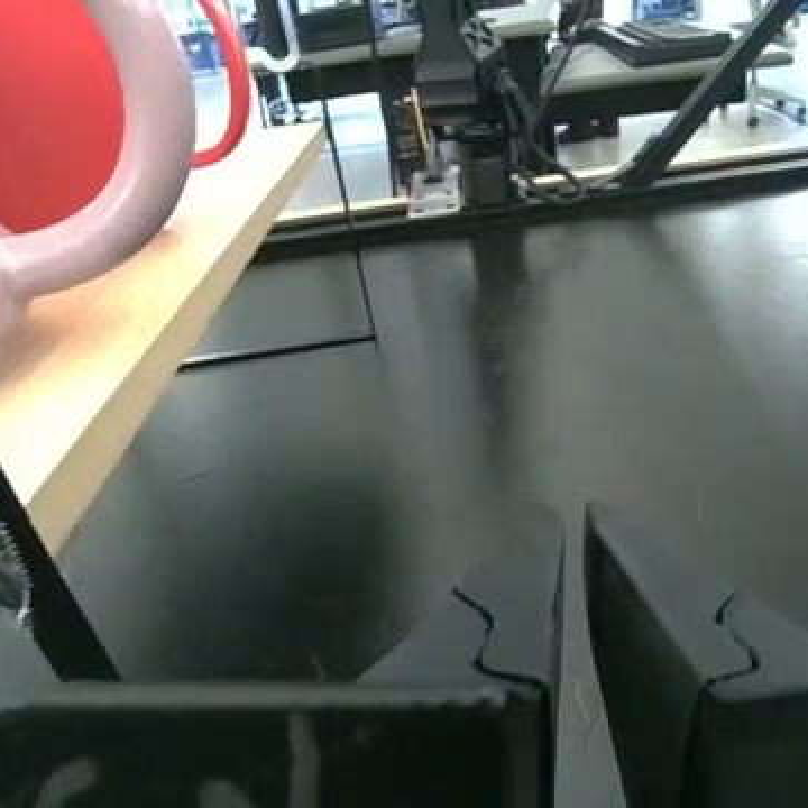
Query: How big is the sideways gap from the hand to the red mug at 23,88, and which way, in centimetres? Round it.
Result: 13 centimetres to the left.
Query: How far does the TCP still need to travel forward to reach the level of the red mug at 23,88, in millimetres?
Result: 105 millimetres forward.
